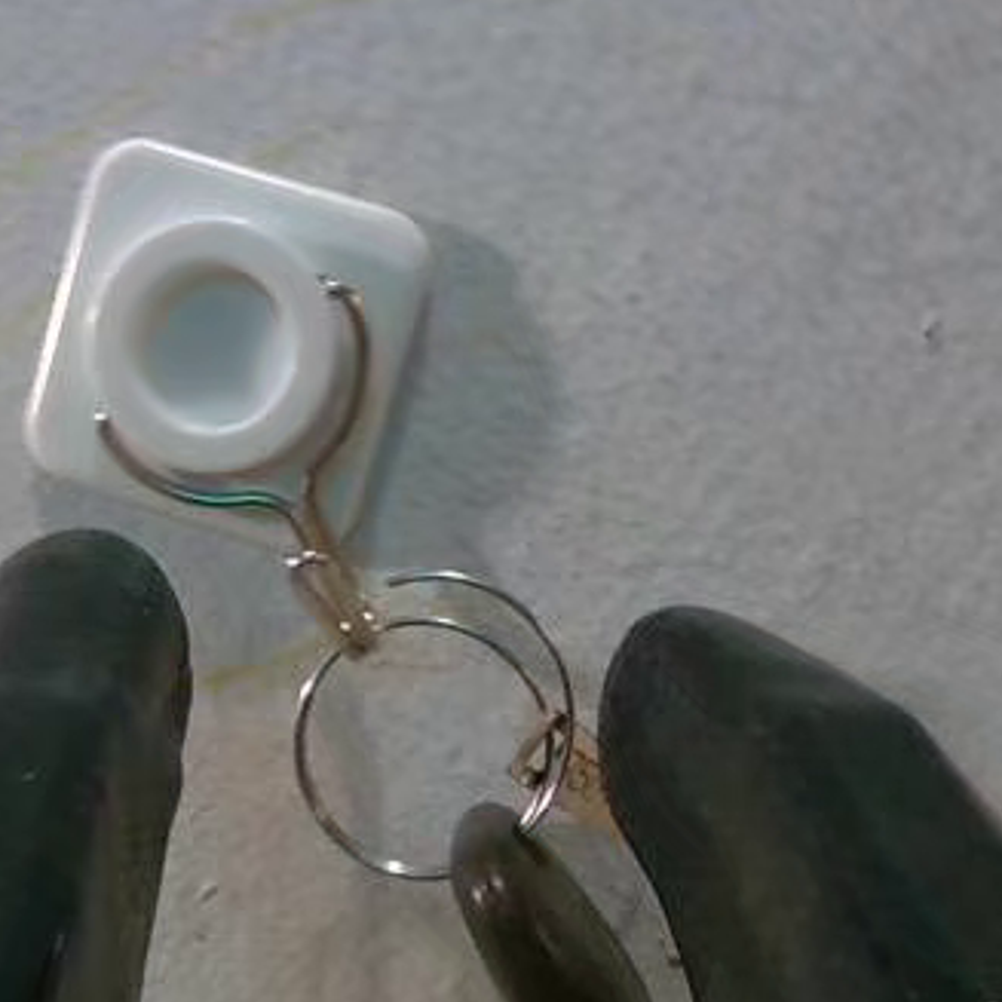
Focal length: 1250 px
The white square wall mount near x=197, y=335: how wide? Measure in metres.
0.043 metres
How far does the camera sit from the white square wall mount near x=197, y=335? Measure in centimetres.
15.0 centimetres
